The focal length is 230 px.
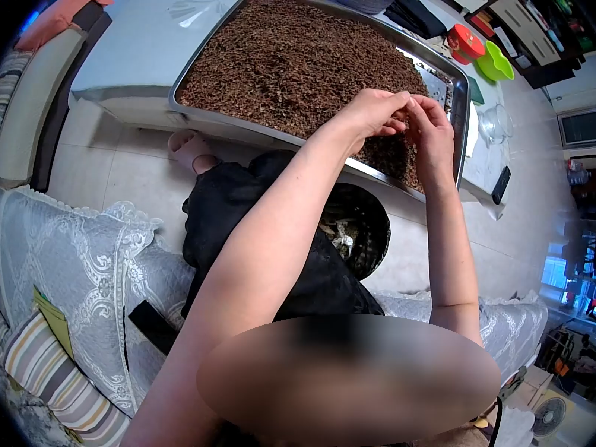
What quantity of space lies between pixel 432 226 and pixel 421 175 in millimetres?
82

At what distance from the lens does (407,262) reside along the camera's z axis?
905mm

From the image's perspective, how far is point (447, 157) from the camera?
0.264 m

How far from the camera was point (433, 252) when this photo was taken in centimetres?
32.5

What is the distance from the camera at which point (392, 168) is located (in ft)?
1.261

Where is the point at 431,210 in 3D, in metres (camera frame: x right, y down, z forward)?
(0.204, -0.021, 0.309)

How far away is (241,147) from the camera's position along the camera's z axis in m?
0.705

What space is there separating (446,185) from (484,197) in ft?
1.302

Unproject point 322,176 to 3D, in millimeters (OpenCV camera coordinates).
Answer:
(26, -49, 235)

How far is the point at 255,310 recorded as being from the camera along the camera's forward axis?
0.696ft

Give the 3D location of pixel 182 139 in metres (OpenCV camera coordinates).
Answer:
(-0.365, -0.266, 0.623)

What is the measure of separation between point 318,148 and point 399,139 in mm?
234

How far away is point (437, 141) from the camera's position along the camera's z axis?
0.263 m

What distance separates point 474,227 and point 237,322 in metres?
1.277

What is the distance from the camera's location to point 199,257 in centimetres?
26.7

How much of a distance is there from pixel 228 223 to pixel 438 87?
1.810 ft

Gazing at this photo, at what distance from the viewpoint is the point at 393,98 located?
0.252 m
